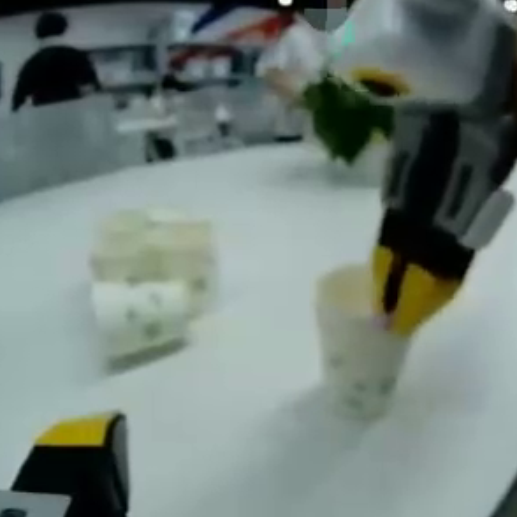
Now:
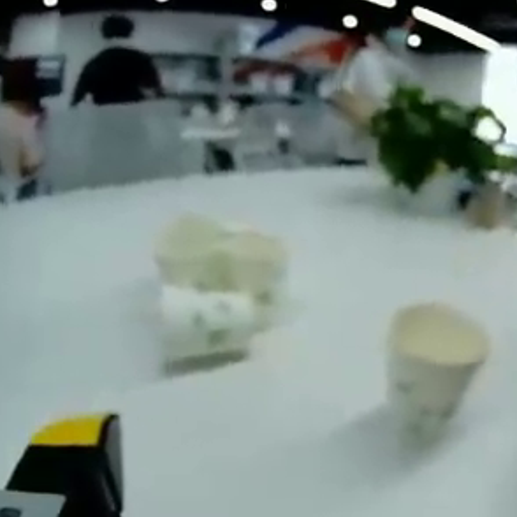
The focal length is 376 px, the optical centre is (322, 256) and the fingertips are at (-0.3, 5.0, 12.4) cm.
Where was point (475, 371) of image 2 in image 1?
[408, 339]
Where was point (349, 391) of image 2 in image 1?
[287, 370]
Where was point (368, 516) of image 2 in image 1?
[315, 497]
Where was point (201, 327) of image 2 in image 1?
[134, 322]
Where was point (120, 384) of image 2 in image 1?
[69, 387]
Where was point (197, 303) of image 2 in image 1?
[129, 298]
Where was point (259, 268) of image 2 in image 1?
[190, 255]
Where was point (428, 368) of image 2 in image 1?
[360, 340]
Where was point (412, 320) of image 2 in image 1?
[338, 292]
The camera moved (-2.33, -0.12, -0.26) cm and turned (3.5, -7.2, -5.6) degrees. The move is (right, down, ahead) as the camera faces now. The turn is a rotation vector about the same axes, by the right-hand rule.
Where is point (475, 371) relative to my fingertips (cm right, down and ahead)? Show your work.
In image 1: (408, 339)
Lens distortion: too large to triangulate
Depth by eye: about 22.0 cm
Right of the camera: about 9.9 cm
Down from the camera: about 7.4 cm
From the fingertips = (right, down, depth) - fingertips = (9.9, 7.4, 22.0) - (-0.3, 5.0, 12.4) = (10.2, 2.4, 9.6) cm
If I closed now, would that point be between the fingertips? no
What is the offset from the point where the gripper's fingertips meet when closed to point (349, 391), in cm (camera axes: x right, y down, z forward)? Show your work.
In image 1: (287, 370)
Lens distortion: too large to triangulate
Depth by eye: about 30.6 cm
Right of the camera: about 2.3 cm
Down from the camera: about 11.5 cm
From the fingertips = (right, down, depth) - fingertips = (2.3, 11.5, 30.6) - (-0.3, 5.0, 12.4) = (2.6, 6.5, 18.2) cm
If I closed now, would that point be between the fingertips? no
